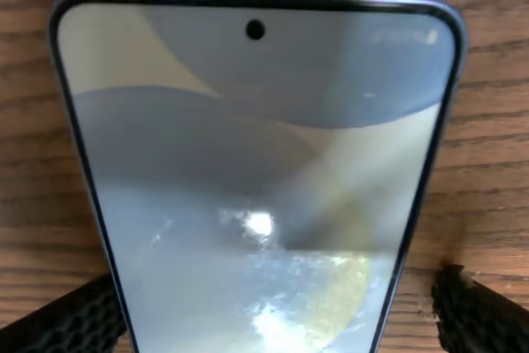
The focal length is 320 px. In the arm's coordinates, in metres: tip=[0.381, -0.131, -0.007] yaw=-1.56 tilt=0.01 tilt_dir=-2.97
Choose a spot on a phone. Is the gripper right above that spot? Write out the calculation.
Phone: at (258, 107)
Spot straight below the gripper: (268, 289)
Offset right in the picture ≈ -0.002 m
Offset up in the picture ≈ 0.057 m
Picture right, in the arm's axes = (cos(yaw), sin(yaw)) = (cos(-1.56), sin(-1.56)) = (0.011, -1.000)
Picture up, in the arm's axes = (-sin(yaw), cos(yaw)) = (1.000, 0.011)
Move = offset right × picture right + offset up × picture up = -0.002 × (0.011, -1.000) + 0.057 × (1.000, 0.011) = (0.057, 0.003) m
Goal = tip + move = (0.381, -0.131) + (0.057, 0.003) = (0.438, -0.128) m
Length of the move = √(0.057² + 0.003²) = 0.057 m
Lined up (within 0.02 m)? 0.057 ≥ 0.02, so no
